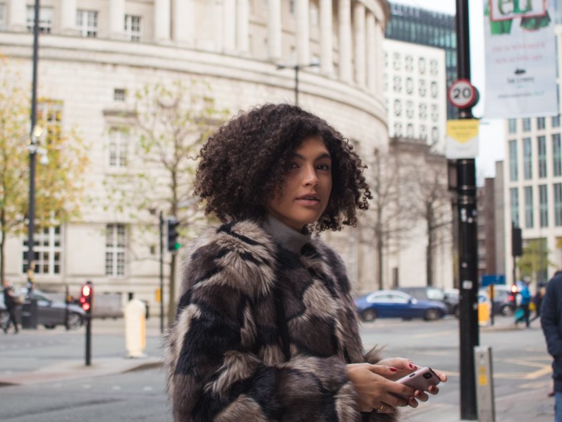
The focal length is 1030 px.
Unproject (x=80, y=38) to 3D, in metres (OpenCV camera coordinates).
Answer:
(-10.82, -9.28, 54.71)

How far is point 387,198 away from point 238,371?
6229 cm

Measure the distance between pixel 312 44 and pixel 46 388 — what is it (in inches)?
2157

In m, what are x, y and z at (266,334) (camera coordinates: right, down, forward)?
(-0.04, 0.33, 2.78)

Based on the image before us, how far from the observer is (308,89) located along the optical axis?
2511 inches

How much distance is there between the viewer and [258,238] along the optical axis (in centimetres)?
288

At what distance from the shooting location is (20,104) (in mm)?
47300

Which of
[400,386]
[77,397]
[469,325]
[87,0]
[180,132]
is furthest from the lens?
[87,0]

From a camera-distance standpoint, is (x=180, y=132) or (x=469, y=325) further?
(x=180, y=132)

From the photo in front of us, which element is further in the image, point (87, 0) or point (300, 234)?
point (87, 0)

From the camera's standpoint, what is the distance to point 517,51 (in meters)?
11.3

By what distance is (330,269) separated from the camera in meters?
3.11

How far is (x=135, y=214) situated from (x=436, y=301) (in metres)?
15.4

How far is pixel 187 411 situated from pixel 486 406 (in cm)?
914

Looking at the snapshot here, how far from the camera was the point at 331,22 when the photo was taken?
69099mm

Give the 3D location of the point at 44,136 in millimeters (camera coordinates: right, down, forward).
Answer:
(-10280, -3232, 44327)

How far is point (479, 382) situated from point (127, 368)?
941cm

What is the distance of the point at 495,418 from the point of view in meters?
11.6

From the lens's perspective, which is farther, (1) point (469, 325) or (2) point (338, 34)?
(2) point (338, 34)

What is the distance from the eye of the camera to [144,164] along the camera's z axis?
52313 mm

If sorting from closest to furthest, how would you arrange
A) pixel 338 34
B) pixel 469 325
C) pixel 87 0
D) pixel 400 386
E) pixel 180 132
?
pixel 400 386 → pixel 469 325 → pixel 180 132 → pixel 87 0 → pixel 338 34

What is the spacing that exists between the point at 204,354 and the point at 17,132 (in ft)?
144

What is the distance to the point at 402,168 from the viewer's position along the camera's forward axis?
2848 inches
